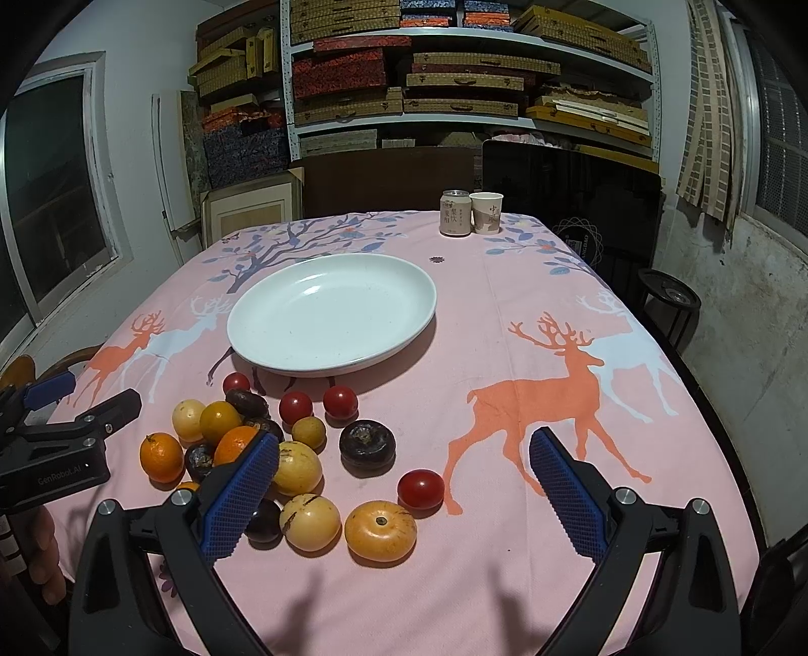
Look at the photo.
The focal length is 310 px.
which is bigger, the can seen at (455, 201) or the red tomato seen at (422, 488), in real life? can
relative to the white plate seen at (329, 315), is the can seen at (455, 201) left or right in the picture? right
From this view, does the dark purple fruit seen at (366, 440) appear narrower than 0.02 m? nope
If the red tomato seen at (422, 488) stays put, does the can seen at (455, 201) need a nudge closer to the camera or farther from the camera to meet it? closer
